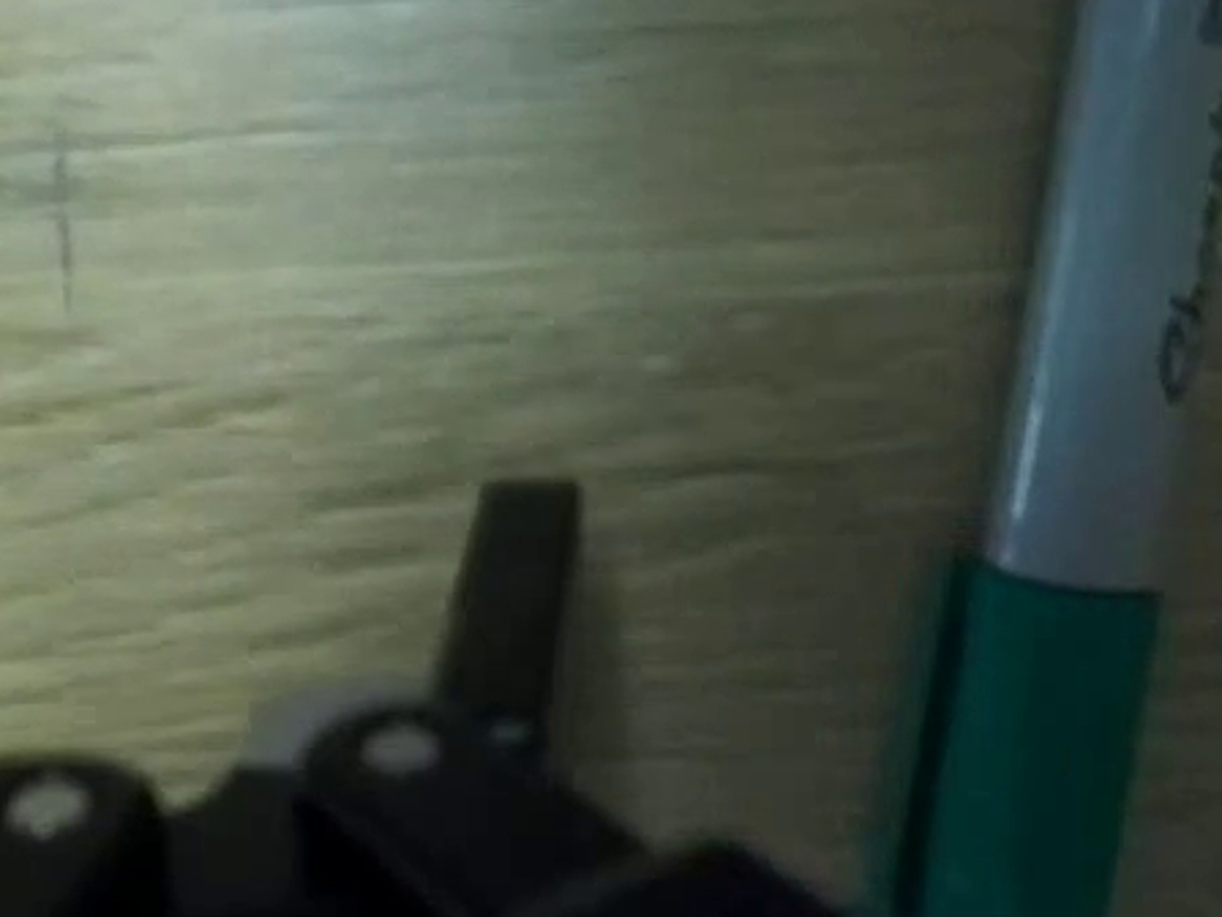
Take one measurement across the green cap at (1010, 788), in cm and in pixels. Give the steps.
Physical size ≈ 2.0 cm
Edges: (909, 768), (1125, 811)
Size in the image = sqrt((1125 - 909)^2 + (811 - 768)^2) = 220 px
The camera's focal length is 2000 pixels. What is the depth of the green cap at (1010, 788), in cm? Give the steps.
Distance = focal length * physical size / size in the image = 2000 * 2.0 / 220 = 18.2 cm
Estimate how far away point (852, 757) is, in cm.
19.8
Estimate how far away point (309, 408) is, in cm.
19.1
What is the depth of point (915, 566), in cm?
19.6
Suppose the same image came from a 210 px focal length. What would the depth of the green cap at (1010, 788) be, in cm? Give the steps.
Distance = focal length * physical size / size in the image = 210 * 2.0 / 220 = 1.9 cm
